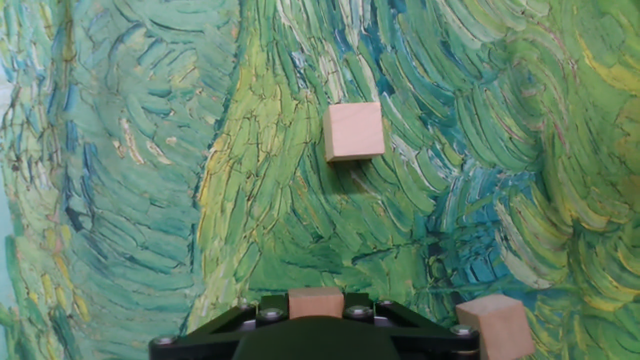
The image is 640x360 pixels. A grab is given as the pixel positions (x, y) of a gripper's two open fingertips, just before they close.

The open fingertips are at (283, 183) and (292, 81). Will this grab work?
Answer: No

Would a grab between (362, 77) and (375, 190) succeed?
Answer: Yes

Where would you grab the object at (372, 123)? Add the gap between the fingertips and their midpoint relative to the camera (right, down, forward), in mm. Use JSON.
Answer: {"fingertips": [[307, 137], [390, 134]], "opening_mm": 52, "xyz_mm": [16, -25, 276]}

